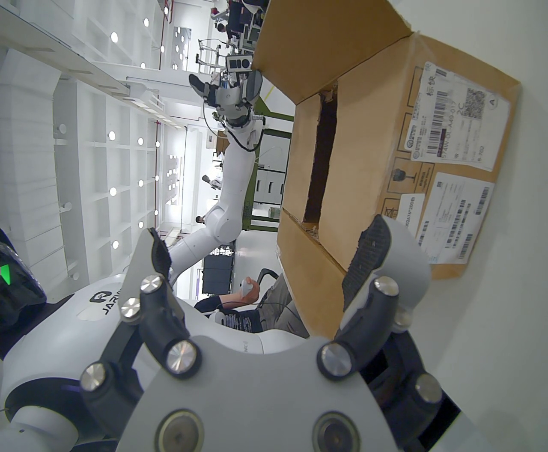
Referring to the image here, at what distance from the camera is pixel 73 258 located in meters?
4.817

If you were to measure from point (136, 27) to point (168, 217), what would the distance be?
5609 millimetres

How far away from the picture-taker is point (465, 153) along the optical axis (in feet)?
0.634

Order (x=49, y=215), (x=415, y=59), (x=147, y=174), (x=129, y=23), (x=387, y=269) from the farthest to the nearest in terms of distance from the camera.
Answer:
(x=147, y=174) > (x=129, y=23) > (x=49, y=215) > (x=415, y=59) > (x=387, y=269)

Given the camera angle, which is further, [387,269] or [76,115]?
[76,115]

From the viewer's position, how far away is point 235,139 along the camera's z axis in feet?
1.812

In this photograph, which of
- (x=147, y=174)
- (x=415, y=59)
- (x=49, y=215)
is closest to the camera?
(x=415, y=59)

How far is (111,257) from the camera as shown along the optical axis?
18.694ft

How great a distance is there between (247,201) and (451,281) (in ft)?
3.254

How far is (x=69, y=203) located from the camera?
14.495 feet

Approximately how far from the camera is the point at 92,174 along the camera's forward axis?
4853mm

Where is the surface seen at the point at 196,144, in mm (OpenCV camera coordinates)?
(-2410, -2534, 6841)

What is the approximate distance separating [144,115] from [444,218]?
27.863 feet

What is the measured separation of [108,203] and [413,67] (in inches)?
270.60

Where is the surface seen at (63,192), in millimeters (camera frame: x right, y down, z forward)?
(-4621, -602, 4353)

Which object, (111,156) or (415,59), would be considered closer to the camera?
(415,59)

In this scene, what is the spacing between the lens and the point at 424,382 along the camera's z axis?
0.189ft

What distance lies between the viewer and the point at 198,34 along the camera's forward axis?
5.738m

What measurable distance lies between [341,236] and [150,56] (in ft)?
26.939

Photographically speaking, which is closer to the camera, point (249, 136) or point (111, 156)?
point (249, 136)

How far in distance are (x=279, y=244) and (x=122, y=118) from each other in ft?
23.769

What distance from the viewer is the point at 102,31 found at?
154.88 inches

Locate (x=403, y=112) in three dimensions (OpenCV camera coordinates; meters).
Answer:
(0.121, -0.094, 0.172)
